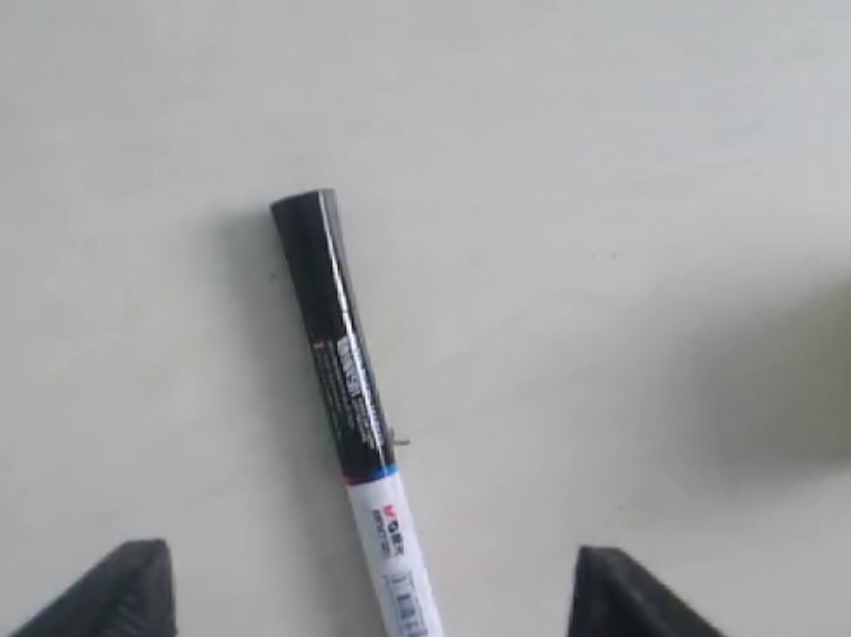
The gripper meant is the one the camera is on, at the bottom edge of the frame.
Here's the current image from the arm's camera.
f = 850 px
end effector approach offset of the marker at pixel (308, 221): 119 millimeters
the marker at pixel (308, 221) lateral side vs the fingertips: Left
